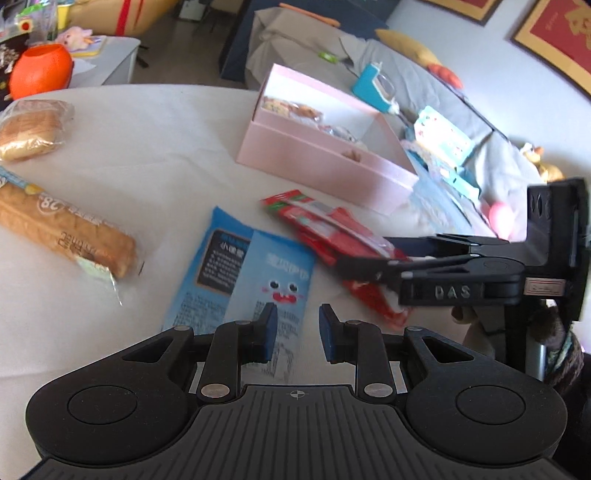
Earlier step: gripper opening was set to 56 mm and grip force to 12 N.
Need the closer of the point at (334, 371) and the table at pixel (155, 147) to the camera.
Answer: The point at (334, 371).
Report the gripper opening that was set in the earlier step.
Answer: 56 mm
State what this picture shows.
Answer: The picture shows black grippers over a white-covered table with packaged snacks, wrapped bread and an open pink box.
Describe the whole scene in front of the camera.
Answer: A table with a white covering holds an open pink box, a blue package with a cartoon face, a red package and some wrapped bread. A black gripper is at the bottom of the view, and another black gripper device reaches in from the right. Behind the table are a grey-covered surface with assorted items, an orange pumpkin-like object on a white surface, and framed pictures on the wall.
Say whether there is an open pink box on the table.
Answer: Yes, there is.
